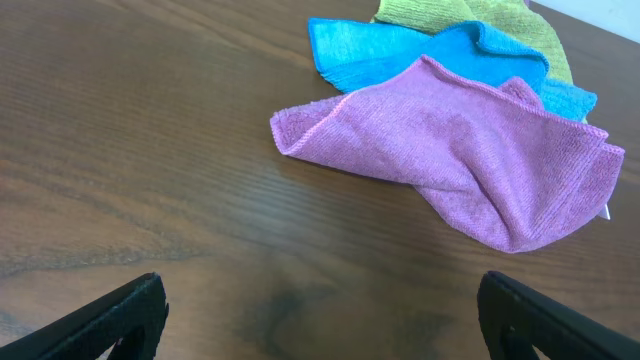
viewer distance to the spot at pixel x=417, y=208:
0.244 m
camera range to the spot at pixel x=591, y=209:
0.242 m
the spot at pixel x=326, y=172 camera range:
0.239 m
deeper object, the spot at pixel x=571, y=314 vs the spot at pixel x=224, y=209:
the spot at pixel x=224, y=209
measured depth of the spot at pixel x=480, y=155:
0.231 m
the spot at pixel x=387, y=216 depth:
0.233 m
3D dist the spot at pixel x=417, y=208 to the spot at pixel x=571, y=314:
0.179 m
